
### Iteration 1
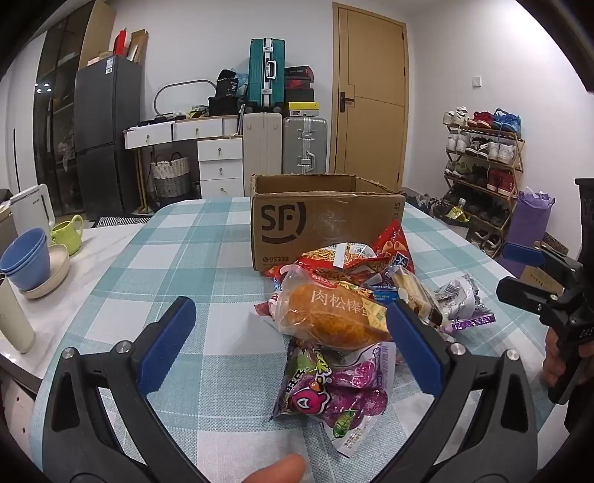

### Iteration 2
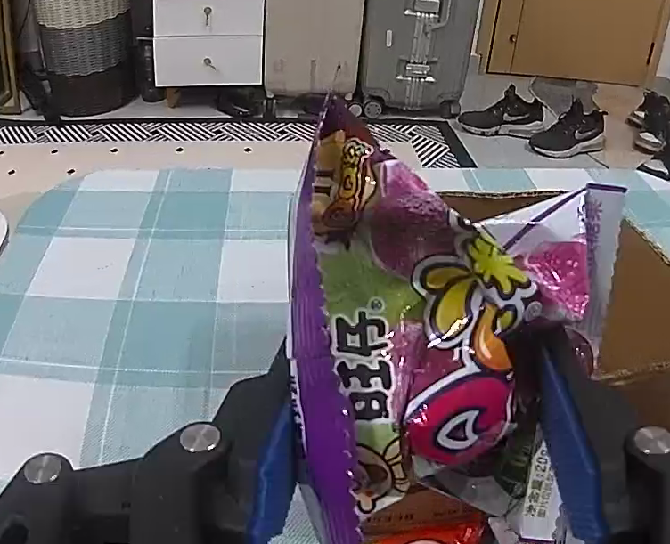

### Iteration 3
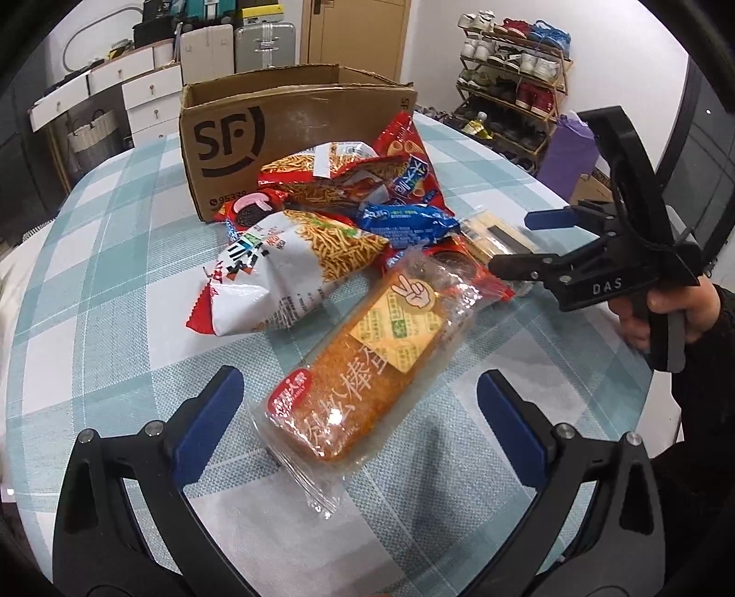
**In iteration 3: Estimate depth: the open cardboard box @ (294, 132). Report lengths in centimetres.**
The depth is 24.7 centimeters.

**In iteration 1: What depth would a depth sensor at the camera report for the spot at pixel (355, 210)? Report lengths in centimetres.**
Maybe 36.8 centimeters.

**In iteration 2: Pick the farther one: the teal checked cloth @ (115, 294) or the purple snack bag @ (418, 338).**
The teal checked cloth is deeper.

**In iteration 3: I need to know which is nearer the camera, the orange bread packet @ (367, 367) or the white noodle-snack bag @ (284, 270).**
That's the orange bread packet.

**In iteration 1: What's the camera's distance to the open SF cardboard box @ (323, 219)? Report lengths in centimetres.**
I'd estimate 36.9 centimeters.

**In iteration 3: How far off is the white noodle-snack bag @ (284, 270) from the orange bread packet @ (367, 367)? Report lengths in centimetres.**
Best guess: 7.3 centimeters.

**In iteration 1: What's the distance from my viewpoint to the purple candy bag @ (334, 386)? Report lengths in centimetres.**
Maybe 15.7 centimeters.

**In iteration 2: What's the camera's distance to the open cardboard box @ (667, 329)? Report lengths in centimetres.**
It's roughly 32.2 centimeters from the lens.

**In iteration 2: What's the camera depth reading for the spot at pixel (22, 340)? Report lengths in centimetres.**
Approximately 43.0 centimeters.

